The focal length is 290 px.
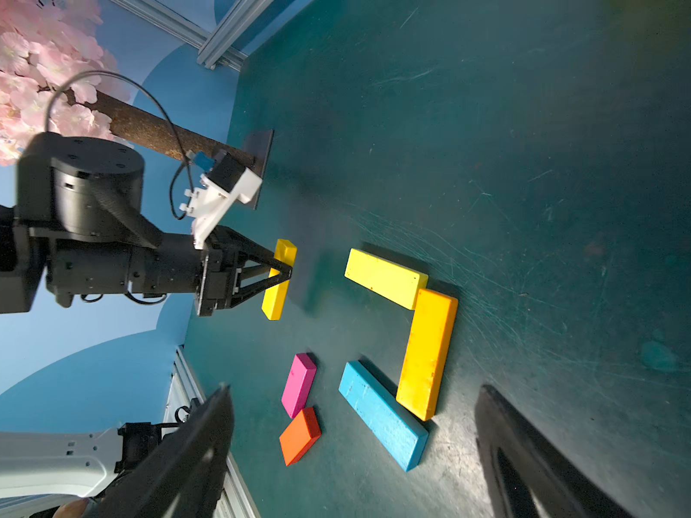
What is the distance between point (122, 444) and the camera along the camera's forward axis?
465 mm

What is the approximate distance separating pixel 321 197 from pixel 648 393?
0.325 m

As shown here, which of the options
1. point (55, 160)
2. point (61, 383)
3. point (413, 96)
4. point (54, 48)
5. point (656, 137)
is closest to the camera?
point (656, 137)

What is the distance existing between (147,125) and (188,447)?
537mm

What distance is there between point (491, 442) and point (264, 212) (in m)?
0.468

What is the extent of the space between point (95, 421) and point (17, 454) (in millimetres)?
423

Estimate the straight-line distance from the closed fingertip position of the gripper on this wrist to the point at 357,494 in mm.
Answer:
232

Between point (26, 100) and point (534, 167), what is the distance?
540 mm

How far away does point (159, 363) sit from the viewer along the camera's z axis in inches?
30.57

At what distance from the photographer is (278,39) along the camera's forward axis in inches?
22.32

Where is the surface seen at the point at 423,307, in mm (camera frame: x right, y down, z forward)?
(62, 36, 232)

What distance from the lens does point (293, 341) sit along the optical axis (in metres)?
0.381

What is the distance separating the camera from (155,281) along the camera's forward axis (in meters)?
0.275

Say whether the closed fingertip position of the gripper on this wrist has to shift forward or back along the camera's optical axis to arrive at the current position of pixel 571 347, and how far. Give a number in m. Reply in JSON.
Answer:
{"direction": "forward", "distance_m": 0.073}

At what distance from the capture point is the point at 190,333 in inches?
28.38

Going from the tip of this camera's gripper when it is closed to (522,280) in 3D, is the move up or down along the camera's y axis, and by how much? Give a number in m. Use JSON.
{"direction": "up", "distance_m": 0.034}

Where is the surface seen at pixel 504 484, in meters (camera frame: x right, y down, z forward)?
(0.045, 0.059, 0.084)

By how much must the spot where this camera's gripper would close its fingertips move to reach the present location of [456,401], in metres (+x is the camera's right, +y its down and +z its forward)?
(0.081, 0.049, 0.119)

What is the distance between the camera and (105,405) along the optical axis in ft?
2.393

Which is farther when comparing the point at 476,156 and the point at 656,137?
the point at 476,156

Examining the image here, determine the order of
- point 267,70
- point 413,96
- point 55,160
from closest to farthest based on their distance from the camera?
point 55,160 < point 413,96 < point 267,70

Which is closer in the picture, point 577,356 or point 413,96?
point 577,356

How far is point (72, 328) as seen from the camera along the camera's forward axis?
66.5 centimetres

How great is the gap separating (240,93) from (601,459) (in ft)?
2.697

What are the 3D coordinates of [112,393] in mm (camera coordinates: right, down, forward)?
(-577, 309, 730)

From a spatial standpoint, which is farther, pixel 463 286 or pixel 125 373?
pixel 125 373

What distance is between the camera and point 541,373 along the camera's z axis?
179mm
